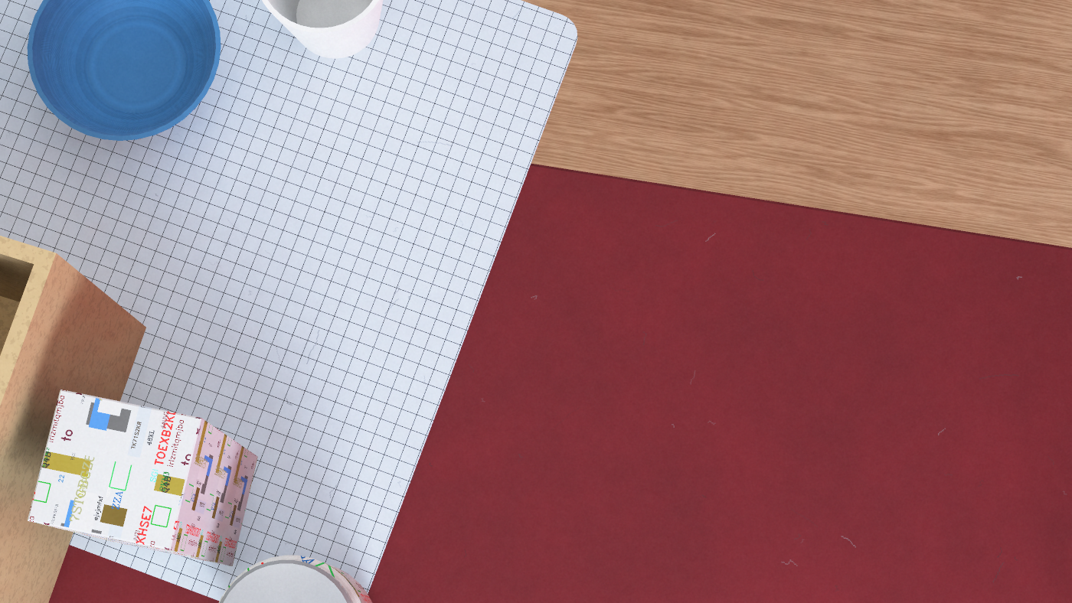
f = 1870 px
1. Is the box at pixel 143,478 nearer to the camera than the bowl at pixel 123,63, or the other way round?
the box
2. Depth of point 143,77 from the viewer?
116.5 centimetres
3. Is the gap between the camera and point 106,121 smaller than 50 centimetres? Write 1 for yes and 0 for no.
0
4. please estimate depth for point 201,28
115.4 centimetres
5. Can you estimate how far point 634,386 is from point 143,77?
36.1 centimetres
